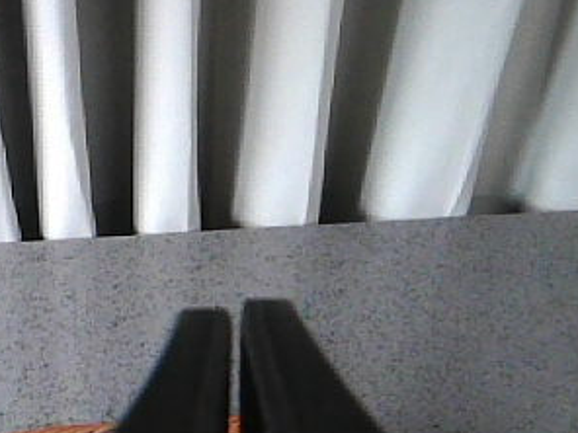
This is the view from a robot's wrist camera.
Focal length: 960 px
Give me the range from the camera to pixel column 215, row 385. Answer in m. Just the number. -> 0.093
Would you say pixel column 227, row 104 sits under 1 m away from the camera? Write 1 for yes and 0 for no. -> 1
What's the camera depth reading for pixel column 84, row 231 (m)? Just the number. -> 0.727
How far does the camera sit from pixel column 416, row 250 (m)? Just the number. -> 0.749
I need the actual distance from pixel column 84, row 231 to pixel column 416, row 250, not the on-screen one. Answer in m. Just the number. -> 0.255
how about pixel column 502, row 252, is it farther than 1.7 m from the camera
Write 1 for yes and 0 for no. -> 0
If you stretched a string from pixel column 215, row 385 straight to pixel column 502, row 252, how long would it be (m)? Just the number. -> 0.683
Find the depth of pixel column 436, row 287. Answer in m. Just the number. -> 0.722
